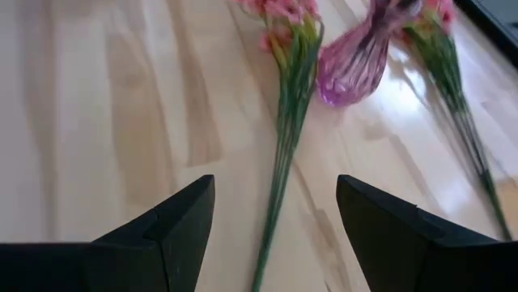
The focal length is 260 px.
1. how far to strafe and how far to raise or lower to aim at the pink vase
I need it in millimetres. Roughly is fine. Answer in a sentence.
Before approaching the pink vase, the arm must first move 72 millimeters right and 45 millimeters up.
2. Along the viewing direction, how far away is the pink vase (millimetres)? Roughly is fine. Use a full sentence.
The camera's distance to the pink vase comes out to 227 millimeters.
